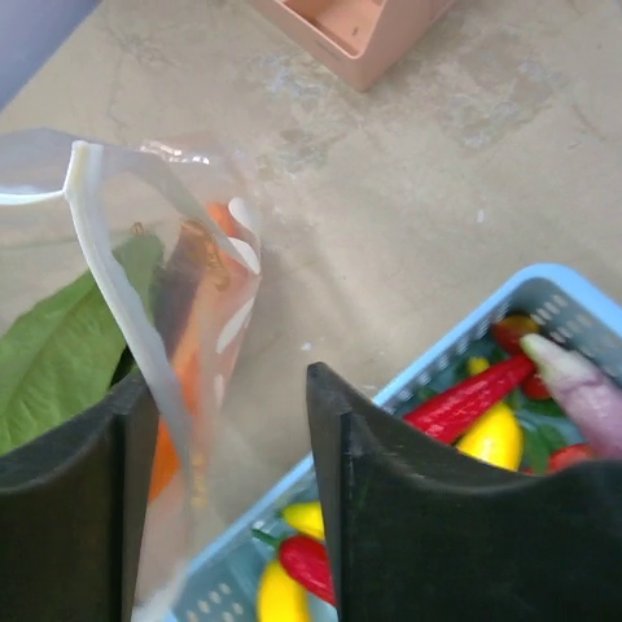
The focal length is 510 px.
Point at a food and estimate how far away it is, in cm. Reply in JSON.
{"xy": [607, 415], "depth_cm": 26.8}
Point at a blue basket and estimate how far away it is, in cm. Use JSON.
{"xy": [569, 307], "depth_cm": 25.9}
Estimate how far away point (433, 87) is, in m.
0.377
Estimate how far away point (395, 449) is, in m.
0.084
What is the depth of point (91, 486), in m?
0.084
